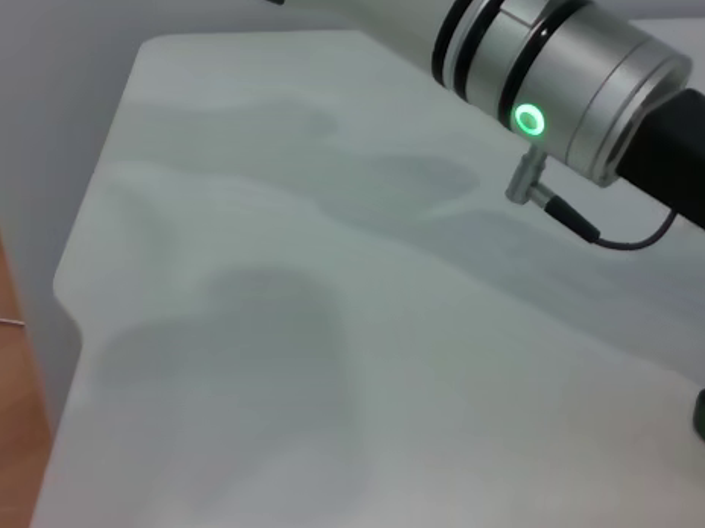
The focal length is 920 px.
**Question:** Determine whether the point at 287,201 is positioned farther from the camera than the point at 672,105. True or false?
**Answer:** true

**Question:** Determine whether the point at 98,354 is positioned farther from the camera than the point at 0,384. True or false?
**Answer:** false

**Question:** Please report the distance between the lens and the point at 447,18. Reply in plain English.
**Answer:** The point at 447,18 has a depth from the camera of 384 mm.

